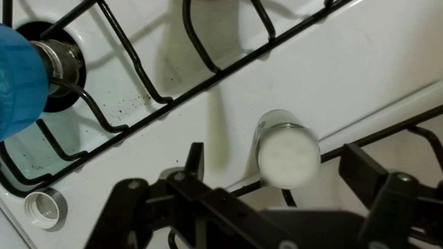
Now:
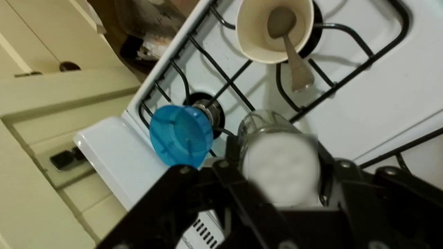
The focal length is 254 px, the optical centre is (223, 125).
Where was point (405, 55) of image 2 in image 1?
[371, 9]
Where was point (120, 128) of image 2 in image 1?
out of view
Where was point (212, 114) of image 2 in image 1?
[62, 64]
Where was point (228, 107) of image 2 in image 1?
[95, 56]
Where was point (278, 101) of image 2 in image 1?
[179, 59]
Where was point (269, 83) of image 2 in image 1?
[170, 26]
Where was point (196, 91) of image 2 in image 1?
[38, 19]
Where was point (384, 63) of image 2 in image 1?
[342, 17]
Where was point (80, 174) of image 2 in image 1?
out of view
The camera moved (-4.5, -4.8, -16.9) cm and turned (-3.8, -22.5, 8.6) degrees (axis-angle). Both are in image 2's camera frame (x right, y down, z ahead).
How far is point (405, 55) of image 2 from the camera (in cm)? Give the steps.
Match in image 1: (371, 9)
Lens distortion: small
With the camera's turn undone = (371, 9) rotated by (3.8, 22.5, -8.6) degrees = (535, -107)
Shift in y = -107 - 55 = -162 px
Pixels from centre = -107 - 125 = -232 px
Depth = (focal length · move down - pixels from centre · move ahead) / shift = (254 · (-4.8) - (-232) · (-16.9)) / (-162) = (-1219.2 - 3920.8) / (-162) = -5140 / (-162) = 31.7 cm
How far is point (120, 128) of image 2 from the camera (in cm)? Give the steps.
Match in image 1: out of view, so can't triangulate
Depth by eye ≈ 55.0 cm
